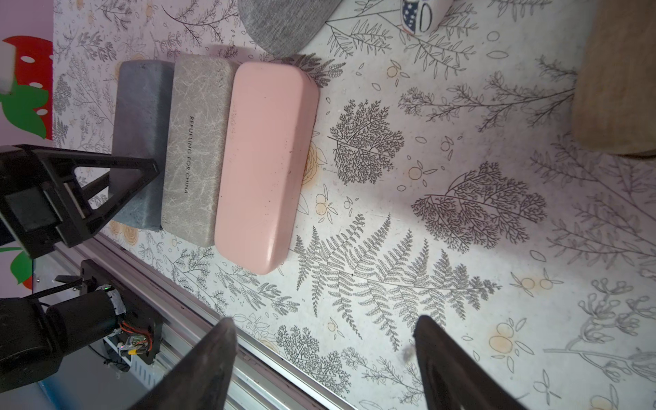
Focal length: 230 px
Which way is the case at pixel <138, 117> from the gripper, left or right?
Left.
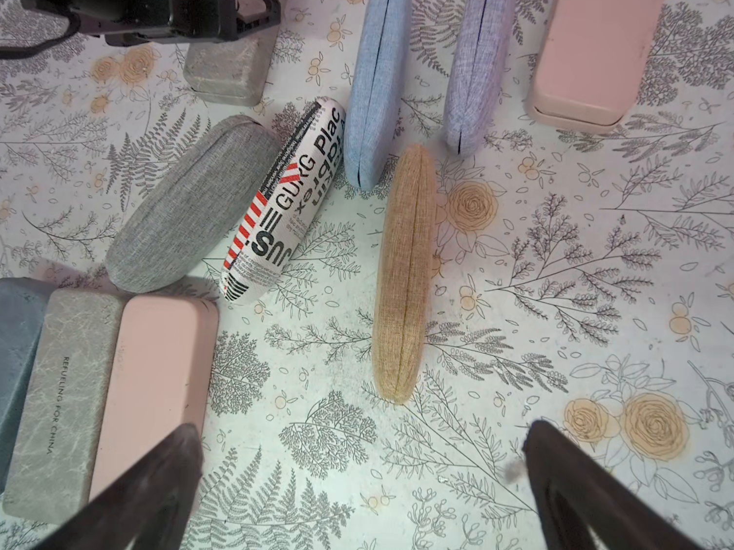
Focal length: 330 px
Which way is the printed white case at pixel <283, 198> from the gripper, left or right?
Left.
